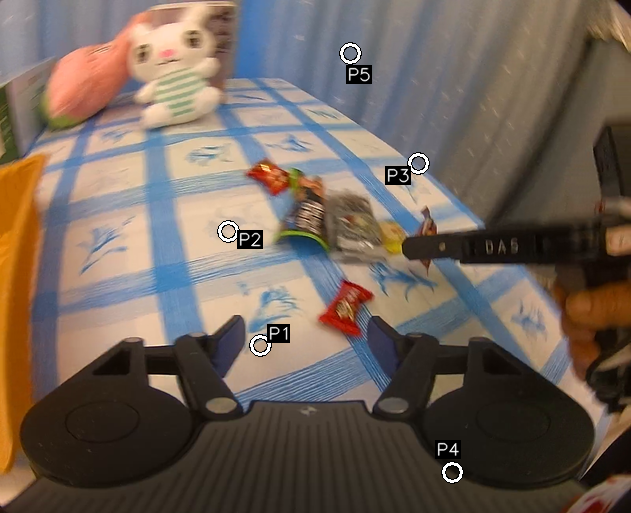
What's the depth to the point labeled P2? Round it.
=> About 10 in
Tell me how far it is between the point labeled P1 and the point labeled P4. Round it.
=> About 6 in
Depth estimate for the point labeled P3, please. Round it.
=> About 38 in
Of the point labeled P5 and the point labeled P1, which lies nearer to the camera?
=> The point labeled P1
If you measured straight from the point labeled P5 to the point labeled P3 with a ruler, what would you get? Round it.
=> About 19 in
